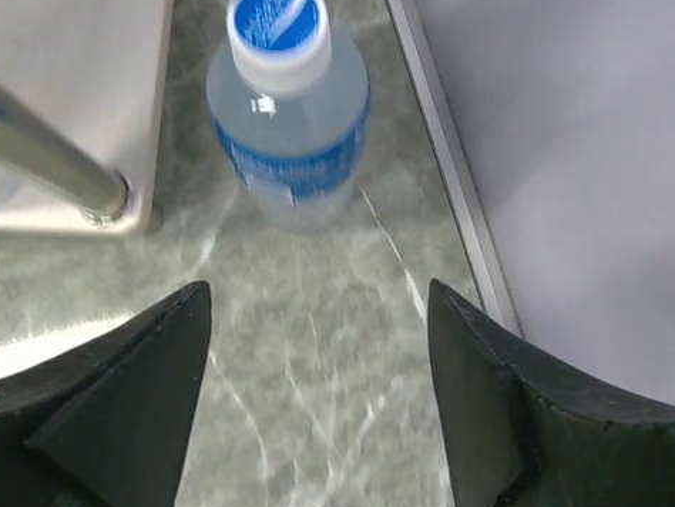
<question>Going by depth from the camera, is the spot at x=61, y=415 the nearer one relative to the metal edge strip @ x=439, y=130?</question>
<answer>yep</answer>
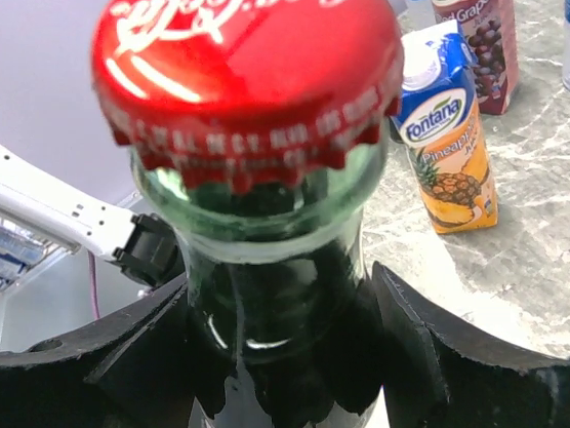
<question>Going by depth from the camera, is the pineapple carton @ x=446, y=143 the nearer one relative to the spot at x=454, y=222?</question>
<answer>yep</answer>
